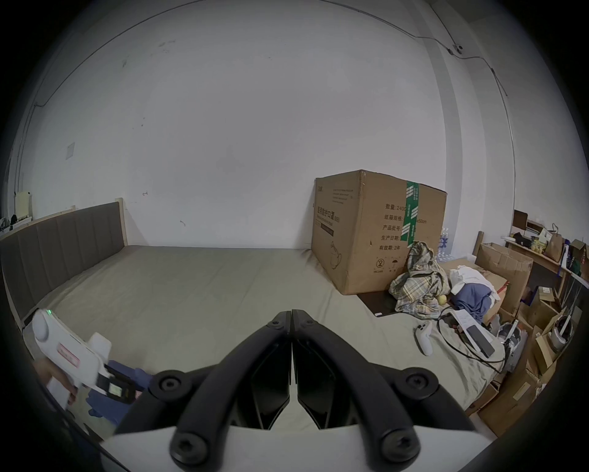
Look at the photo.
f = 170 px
Give the depth of the spot at x=158, y=324 relative to the camera.
(a) 15.5 inches
(b) 25.1 inches

a

What's the depth to the spot at x=179, y=156?
(a) 18.5 inches
(b) 37.4 inches

b

Is the spot at x=248, y=222 more distant from the camera than 30 inches?
(a) No
(b) Yes

b

How far into the scene is the spot at x=202, y=244, counting from the camera?
(a) 12.2 inches
(b) 44.8 inches
(c) 85.8 inches
(d) 23.4 inches

b

So how far away from us is the spot at x=246, y=166 in this picture?
(a) 23.9 inches
(b) 41.5 inches

b

